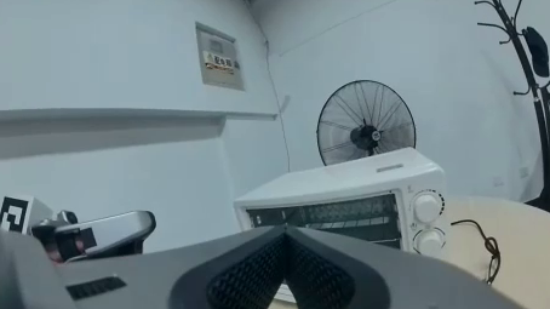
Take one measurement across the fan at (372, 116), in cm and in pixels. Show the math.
Physical size: about 62.9 cm
Edge pixels: (318, 128), (408, 109)
Size in pixels = sqrt((408 - 318)^2 + (128 - 109)^2) = 92 px
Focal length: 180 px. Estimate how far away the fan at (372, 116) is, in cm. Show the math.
Distance = focal length * physical size / size in pixels = 180 * 62.9 / 92 = 123.1 cm
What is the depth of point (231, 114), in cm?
137.5
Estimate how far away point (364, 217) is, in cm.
49.8
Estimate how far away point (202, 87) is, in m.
1.163
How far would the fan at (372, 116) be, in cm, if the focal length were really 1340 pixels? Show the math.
Distance = focal length * physical size / size in pixels = 1340 * 62.9 / 92 = 916.2 cm
